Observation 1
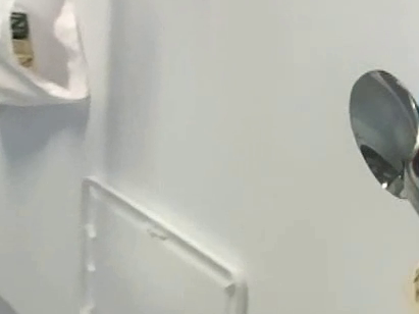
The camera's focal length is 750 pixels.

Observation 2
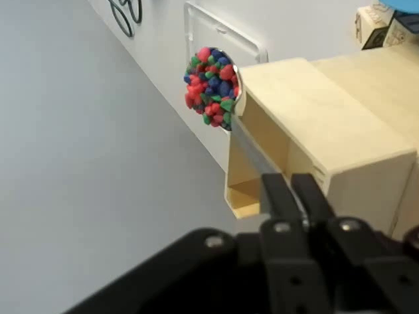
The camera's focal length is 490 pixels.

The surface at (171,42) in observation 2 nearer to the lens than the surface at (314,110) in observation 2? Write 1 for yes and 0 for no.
0
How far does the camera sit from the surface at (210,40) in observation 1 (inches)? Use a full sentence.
The surface at (210,40) in observation 1 appears at a camera distance of 30.0 inches.
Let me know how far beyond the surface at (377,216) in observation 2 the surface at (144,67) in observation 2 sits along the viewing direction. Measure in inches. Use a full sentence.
The camera's distance to the surface at (144,67) in observation 2 is greater than its distance to the surface at (377,216) in observation 2 by 48.0 inches.
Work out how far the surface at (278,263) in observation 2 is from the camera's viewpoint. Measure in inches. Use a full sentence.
The camera sees the surface at (278,263) in observation 2 at a depth of 4.2 inches.
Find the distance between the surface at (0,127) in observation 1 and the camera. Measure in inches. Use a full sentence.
Relative to the camera, the surface at (0,127) in observation 1 sits at a depth of 50.7 inches.
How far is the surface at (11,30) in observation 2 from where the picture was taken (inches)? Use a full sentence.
Seen from the camera, the surface at (11,30) in observation 2 lies at a depth of 73.4 inches.
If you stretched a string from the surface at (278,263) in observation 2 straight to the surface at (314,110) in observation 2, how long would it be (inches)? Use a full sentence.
distance from the surface at (278,263) in observation 2 to the surface at (314,110) in observation 2 is roughly 8.6 inches
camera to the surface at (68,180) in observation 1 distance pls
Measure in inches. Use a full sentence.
The surface at (68,180) in observation 1 lies at roughly 43.1 inches from the camera.
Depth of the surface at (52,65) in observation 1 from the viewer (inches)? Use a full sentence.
The surface at (52,65) in observation 1 is at a depth of 40.4 inches.
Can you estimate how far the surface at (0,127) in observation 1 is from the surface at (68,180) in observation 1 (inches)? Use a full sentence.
The vector from the surface at (68,180) in observation 1 to the surface at (0,127) in observation 1 has a length of 9.7 inches.
